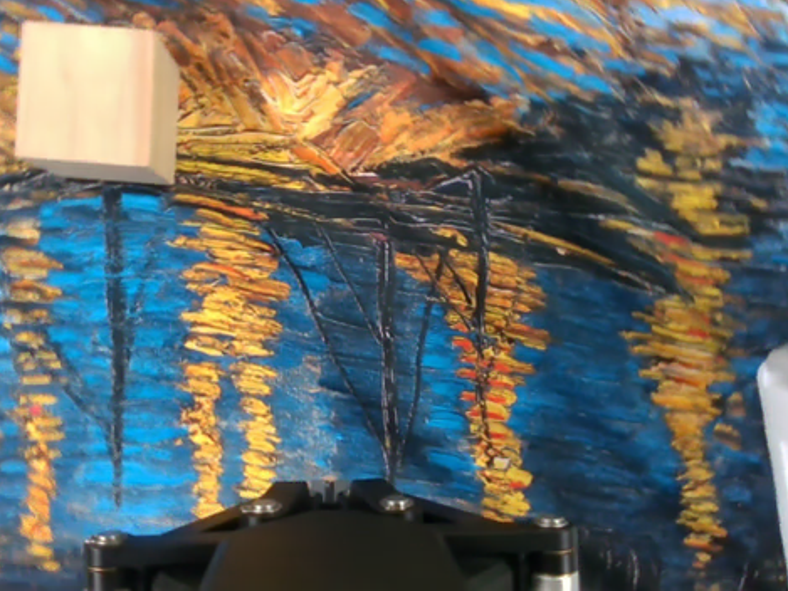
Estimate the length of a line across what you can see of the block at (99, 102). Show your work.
Real span ≈ 7.3 cm
Edges: (17, 98), (176, 106)
Apparent span = √((176 − 17)² + (106 − 98)²) = 159 px
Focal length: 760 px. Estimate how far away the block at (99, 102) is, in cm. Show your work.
Distance = focal length × real span ÷ apparent span = 760 × 7.3 ÷ 159 = 34.9 cm
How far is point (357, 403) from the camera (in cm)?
40.3
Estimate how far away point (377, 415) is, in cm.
40.3
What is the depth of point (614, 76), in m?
0.41
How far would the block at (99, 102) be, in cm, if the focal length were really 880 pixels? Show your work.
Distance = focal length × real span ÷ apparent span = 880 × 7.3 ÷ 159 = 40.4 cm
